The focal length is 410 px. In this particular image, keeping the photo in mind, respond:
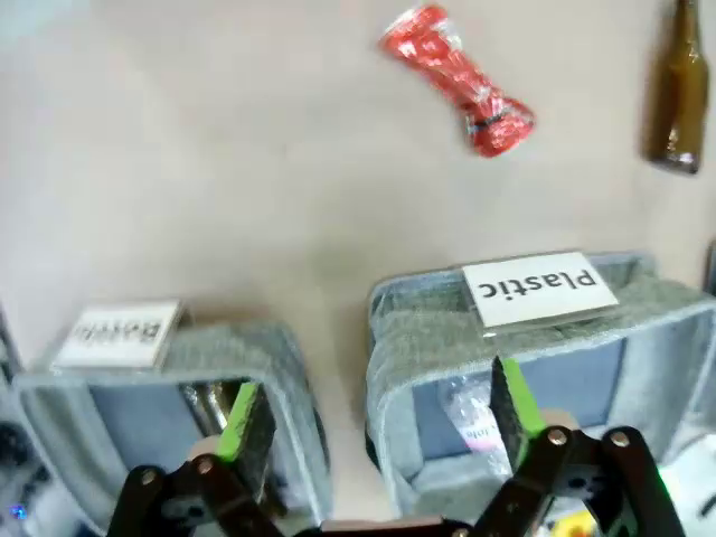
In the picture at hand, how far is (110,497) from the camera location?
14.41 inches

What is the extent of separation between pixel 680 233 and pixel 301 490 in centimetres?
47.1

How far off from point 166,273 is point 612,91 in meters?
0.42

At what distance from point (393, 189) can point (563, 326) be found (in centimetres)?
16.1

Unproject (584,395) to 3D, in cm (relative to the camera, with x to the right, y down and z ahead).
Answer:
(22.8, 12.3, 35.6)

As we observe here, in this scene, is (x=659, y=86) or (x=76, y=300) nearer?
(x=659, y=86)

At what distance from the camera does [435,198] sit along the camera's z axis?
31.0cm

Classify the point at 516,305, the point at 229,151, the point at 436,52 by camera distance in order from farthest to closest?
the point at 229,151 → the point at 516,305 → the point at 436,52

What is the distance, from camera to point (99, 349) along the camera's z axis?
0.925ft

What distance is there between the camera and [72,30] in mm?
259

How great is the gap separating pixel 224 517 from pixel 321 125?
0.28m

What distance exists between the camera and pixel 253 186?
1.005ft

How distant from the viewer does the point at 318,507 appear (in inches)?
12.18

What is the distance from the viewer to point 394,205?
0.31 m

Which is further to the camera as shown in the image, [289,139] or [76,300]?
[76,300]

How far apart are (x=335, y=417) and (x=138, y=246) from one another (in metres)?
0.24

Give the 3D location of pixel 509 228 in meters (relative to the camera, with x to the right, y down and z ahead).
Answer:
(0.123, -0.038, 0.316)

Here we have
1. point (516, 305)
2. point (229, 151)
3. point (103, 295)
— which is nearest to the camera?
point (516, 305)

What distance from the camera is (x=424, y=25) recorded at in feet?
0.75

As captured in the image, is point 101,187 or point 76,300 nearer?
point 101,187

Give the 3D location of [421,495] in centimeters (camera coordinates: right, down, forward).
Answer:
(6.2, 22.0, 36.1)

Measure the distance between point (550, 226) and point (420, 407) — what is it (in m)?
0.20

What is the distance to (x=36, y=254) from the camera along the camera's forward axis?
1.046ft
